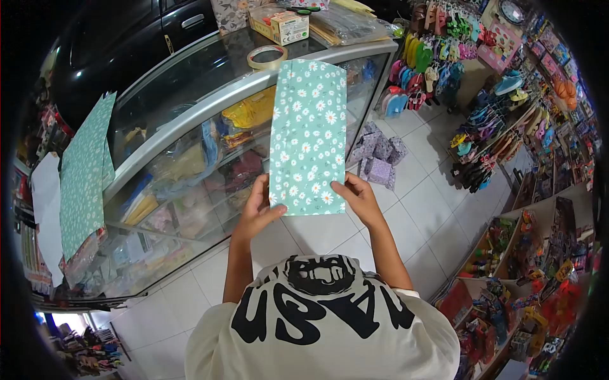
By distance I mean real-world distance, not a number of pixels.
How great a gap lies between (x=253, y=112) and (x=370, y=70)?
1.321ft

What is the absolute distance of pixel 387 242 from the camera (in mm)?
341

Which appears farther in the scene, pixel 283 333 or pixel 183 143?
pixel 183 143

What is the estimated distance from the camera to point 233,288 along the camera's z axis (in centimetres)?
32.0

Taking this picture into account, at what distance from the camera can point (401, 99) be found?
1257mm

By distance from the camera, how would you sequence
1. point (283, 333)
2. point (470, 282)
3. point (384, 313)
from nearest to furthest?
point (283, 333) < point (384, 313) < point (470, 282)

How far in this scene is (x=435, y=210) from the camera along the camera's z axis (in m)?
1.376

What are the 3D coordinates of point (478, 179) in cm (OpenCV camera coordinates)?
(127.3, -12.6, 105.6)

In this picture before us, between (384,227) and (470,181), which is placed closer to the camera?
(384,227)

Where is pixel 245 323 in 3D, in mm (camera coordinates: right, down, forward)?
(-76, 150, 186)

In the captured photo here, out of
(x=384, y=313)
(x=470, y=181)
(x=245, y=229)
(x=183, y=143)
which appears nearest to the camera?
(x=384, y=313)

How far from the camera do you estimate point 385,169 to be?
4.383 ft

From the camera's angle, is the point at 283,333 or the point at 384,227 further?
the point at 384,227

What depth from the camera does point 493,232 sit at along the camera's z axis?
1086mm

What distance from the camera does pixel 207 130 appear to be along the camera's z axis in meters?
0.465

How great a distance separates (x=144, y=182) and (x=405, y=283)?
669 mm

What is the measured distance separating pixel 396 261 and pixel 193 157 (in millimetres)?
535

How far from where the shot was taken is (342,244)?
50.16 inches

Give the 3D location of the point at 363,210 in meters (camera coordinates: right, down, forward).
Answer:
(0.094, 0.025, 0.336)

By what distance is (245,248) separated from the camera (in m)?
0.326

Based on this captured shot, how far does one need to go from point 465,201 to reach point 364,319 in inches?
68.58

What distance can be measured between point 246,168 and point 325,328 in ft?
2.144

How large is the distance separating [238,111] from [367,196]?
1.402ft
